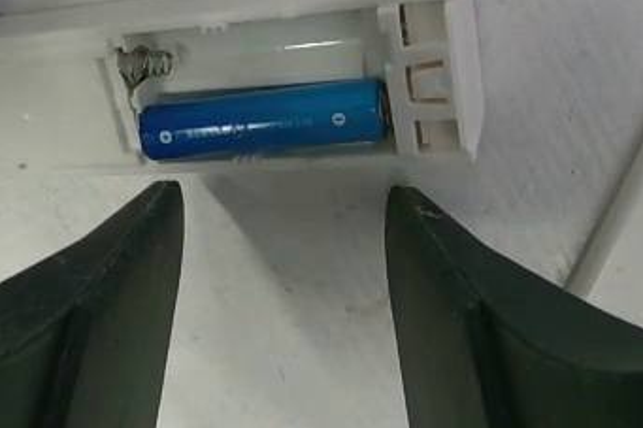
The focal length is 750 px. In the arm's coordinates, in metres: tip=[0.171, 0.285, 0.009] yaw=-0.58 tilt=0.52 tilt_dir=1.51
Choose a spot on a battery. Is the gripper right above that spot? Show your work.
Battery: pixel (319, 114)
Spot straight below the gripper: (292, 185)
Offset right in the image ~ 0.012 m
Offset up in the image ~ 0.028 m
Image right, in the arm's axes = (cos(yaw), sin(yaw)) = (cos(-0.58), sin(-0.58)) = (0.836, -0.548)
Image up, in the arm's axes = (-sin(yaw), cos(yaw)) = (0.548, 0.836)
Move = offset right * image right + offset up * image up = 0.012 * (0.836, -0.548) + 0.028 * (0.548, 0.836) = (0.025, 0.017) m
Goal = tip + move = (0.171, 0.285) + (0.025, 0.017) = (0.196, 0.302) m
Length of the move = sqrt(0.025**2 + 0.017**2) = 0.030 m
Lined up (within 0.02 m)? 0.030 >= 0.02, so no
